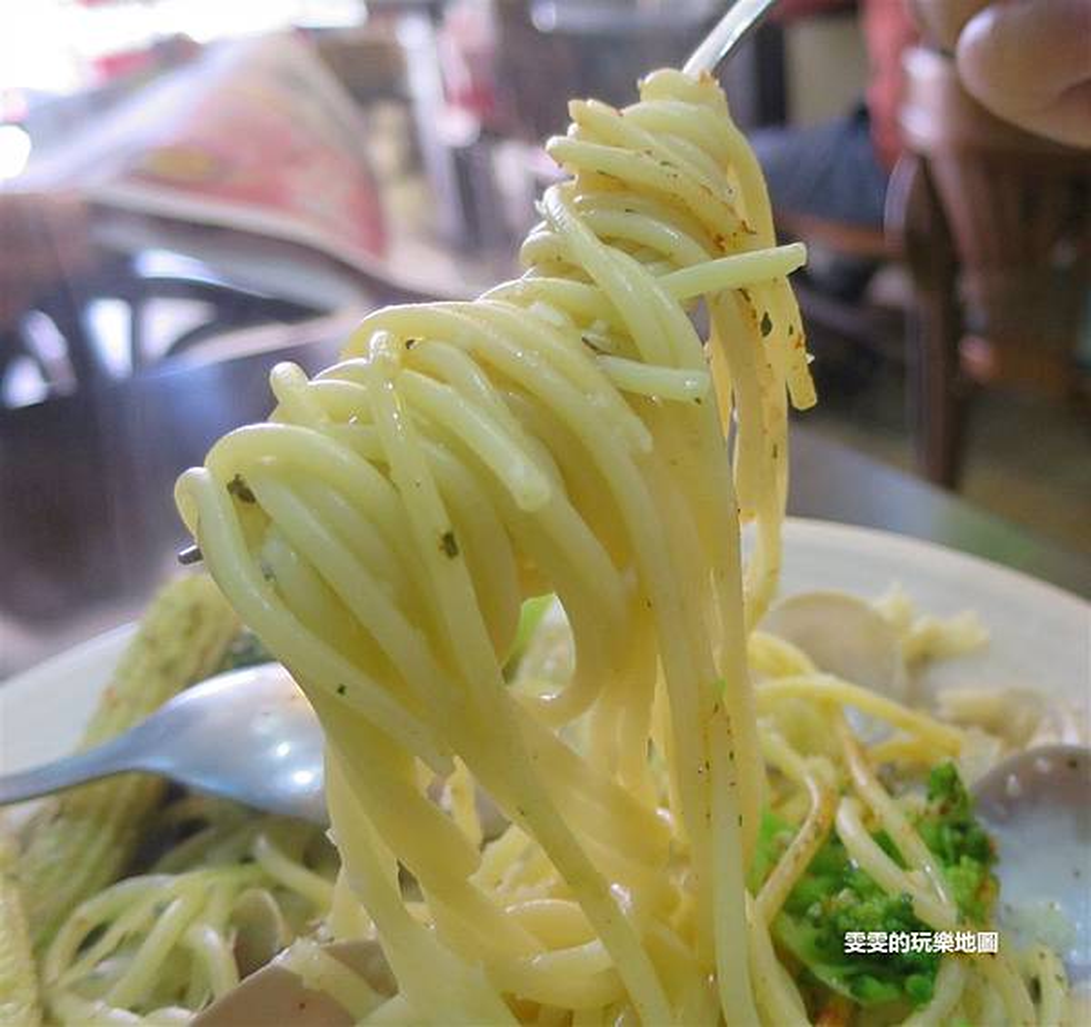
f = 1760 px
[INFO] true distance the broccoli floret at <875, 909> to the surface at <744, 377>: 3 inches
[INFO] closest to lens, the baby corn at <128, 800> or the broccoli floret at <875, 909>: the broccoli floret
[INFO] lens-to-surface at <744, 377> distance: 8 inches
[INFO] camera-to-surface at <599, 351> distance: 8 inches
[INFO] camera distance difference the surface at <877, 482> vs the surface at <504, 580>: 6 inches
